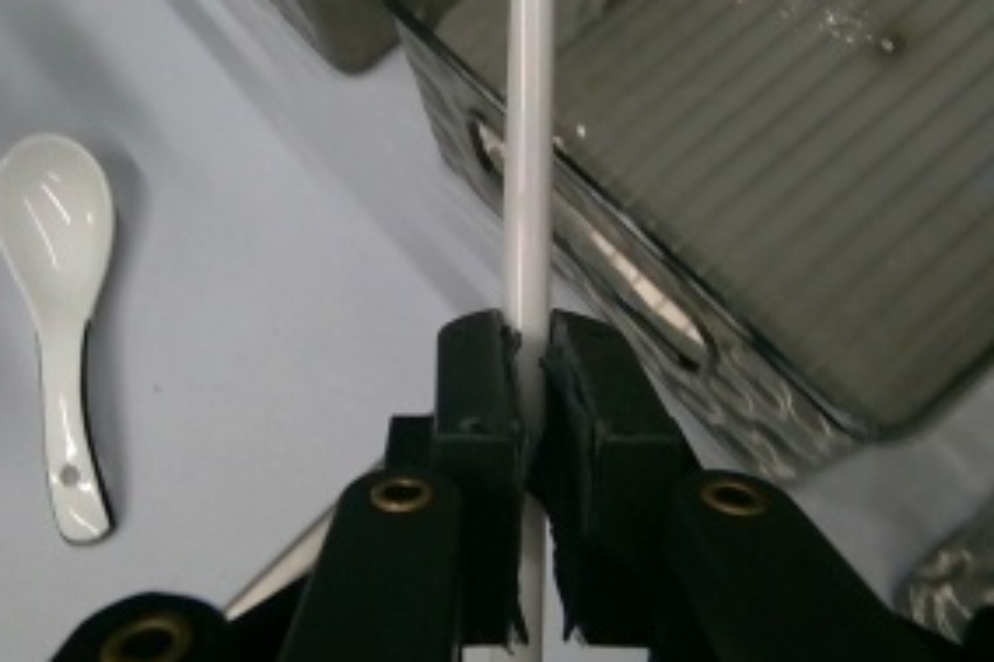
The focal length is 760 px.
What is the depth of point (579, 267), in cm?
20.7
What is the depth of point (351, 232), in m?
0.250
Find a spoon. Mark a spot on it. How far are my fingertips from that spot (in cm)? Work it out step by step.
Where the fingertips would meet: at (507, 360), depth ≈ 11.2 cm
Spoon: at (47, 197), depth ≈ 25.6 cm
Ahead = object depth − fingertip depth = 25.6 − 11.2 = 14.4 cm
Right of the fingertips ≈ -14.4 cm
Down from the fingertips ≈ -4.6 cm
Total distance = √(ahead² + right² + down²) = √(14.4² + (-14.4)² + (-4.6)²) = 20.9 cm
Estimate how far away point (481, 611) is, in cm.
7.3
